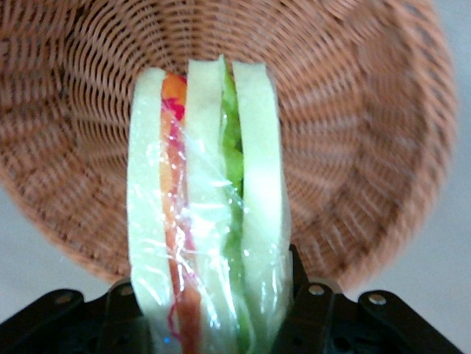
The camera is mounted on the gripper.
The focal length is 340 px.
### Guess how far the basket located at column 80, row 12 is from the lens. (in mm)
220mm

### What's the lateral misalignment of the basket relative to the jaws (mm)?
left by 105mm

### In its own camera frame, must the tool tip rise or drop to point straight at the basket?
up

